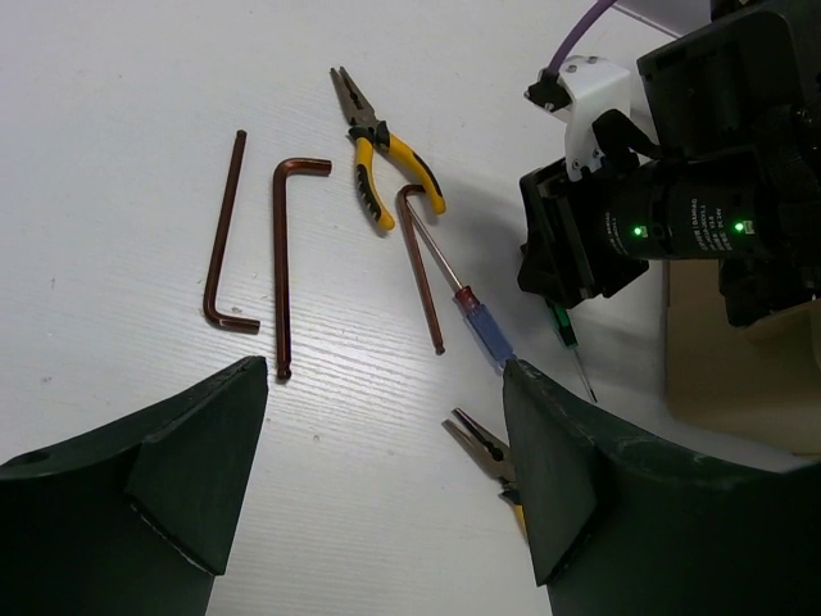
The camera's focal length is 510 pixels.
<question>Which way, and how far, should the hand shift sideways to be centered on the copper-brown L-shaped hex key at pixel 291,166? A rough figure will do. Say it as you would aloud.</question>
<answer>Left: eight centimetres.</answer>
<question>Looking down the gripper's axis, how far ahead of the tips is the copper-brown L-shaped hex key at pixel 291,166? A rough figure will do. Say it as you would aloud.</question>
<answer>Twenty-six centimetres.</answer>
